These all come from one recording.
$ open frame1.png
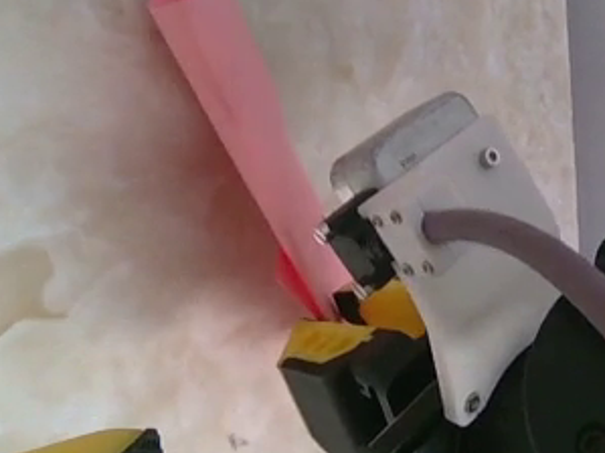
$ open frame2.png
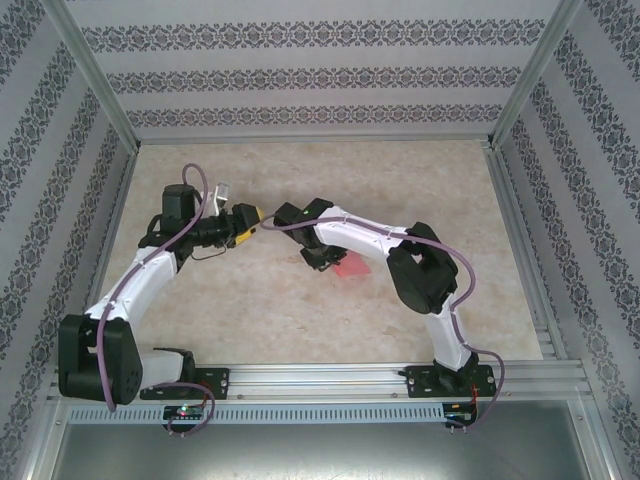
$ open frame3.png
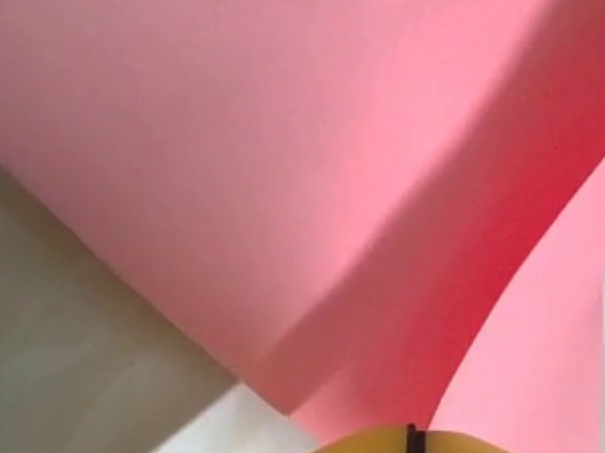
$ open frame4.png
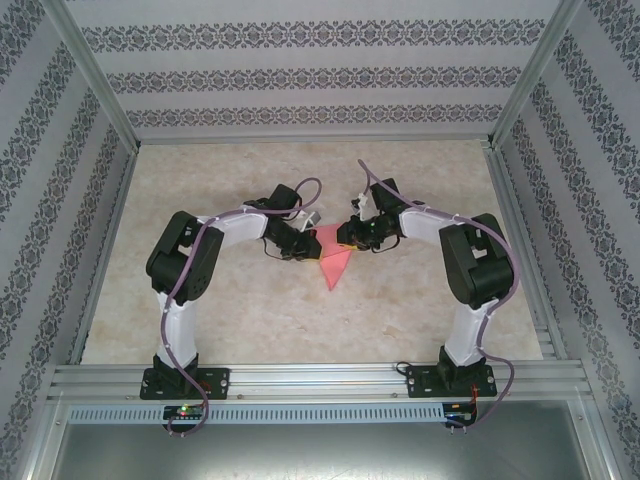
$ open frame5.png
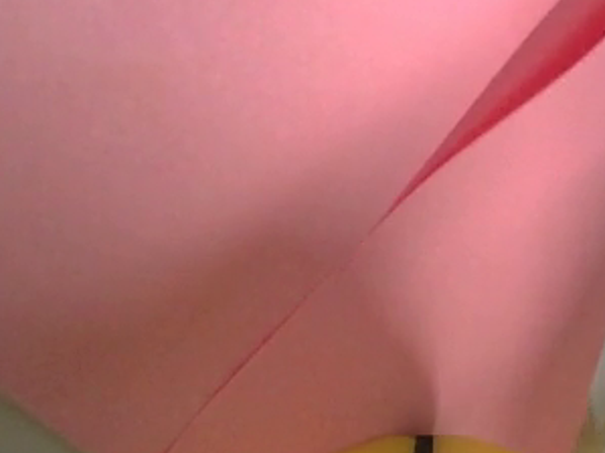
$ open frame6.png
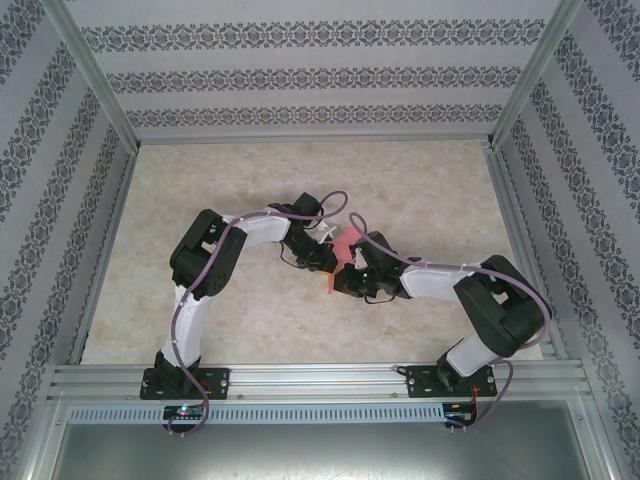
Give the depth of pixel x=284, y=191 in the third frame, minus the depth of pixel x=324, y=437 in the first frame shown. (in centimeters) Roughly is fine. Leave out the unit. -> -18
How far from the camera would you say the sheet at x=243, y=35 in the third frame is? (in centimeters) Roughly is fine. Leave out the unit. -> 9
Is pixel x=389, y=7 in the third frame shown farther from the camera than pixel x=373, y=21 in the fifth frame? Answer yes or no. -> Yes.
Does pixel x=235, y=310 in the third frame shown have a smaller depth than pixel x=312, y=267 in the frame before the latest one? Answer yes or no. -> No.
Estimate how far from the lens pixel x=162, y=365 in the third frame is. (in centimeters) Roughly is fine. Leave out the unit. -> 10
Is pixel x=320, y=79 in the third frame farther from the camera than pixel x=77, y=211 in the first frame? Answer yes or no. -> No.
